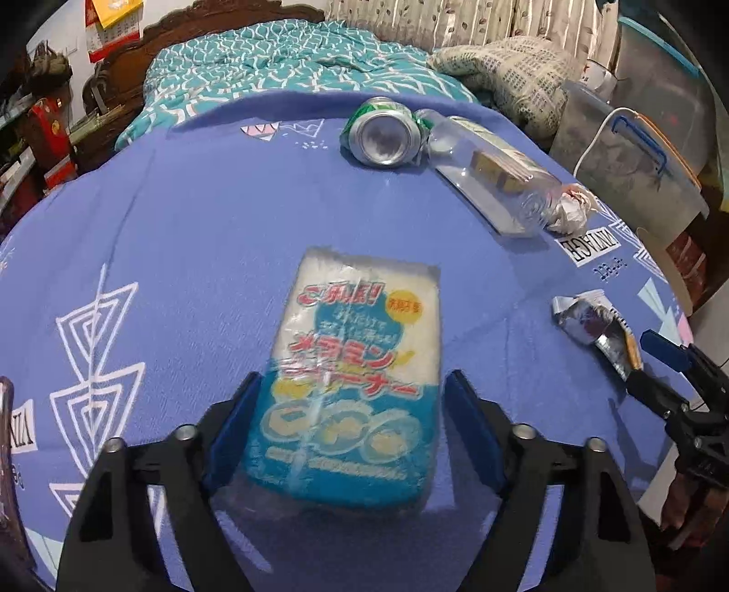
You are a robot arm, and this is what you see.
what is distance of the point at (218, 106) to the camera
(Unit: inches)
12.8 inches
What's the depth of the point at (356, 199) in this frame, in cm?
21.4 centimeters
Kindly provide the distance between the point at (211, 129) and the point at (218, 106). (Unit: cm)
5.6 centimeters
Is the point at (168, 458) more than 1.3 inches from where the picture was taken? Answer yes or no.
yes
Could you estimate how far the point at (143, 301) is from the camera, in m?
0.141 meters
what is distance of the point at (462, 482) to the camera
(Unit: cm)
10.5 centimeters
